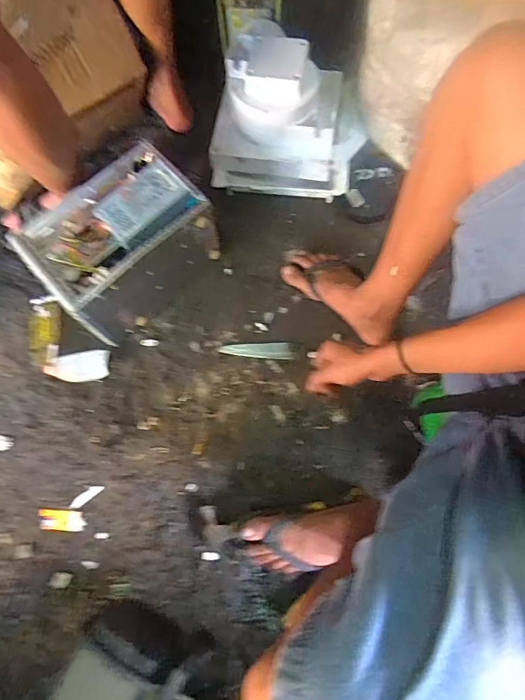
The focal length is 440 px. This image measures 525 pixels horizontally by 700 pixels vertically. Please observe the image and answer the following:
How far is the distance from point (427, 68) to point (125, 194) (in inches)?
20.30

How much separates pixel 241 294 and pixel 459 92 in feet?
1.664

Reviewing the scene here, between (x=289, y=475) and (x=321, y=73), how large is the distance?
750 millimetres

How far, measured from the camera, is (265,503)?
2.488ft

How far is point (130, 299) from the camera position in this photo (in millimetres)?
840

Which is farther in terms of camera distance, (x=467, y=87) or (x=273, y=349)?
(x=273, y=349)

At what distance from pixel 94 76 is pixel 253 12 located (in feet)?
1.077

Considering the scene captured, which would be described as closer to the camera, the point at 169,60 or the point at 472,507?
the point at 472,507

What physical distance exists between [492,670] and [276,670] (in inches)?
6.50

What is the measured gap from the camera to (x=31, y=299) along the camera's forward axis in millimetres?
875

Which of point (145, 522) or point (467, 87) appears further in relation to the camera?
point (145, 522)

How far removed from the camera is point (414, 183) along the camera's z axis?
1.887 ft

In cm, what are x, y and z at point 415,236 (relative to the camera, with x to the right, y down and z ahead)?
(22.3, -16.5, 63.8)

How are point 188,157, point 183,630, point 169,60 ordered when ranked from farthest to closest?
point 188,157, point 169,60, point 183,630

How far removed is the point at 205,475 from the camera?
78.0 cm

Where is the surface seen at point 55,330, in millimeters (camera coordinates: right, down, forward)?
(-398, -37, 843)

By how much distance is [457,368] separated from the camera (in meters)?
0.546

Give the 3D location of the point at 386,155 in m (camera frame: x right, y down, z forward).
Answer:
(0.259, -0.408, 0.915)

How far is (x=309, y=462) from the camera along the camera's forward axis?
30.85 inches

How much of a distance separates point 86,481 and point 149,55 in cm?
79.1

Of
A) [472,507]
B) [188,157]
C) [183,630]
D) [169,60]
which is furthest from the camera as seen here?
[188,157]

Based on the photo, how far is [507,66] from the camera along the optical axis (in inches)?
16.73

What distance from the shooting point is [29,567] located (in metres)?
0.753
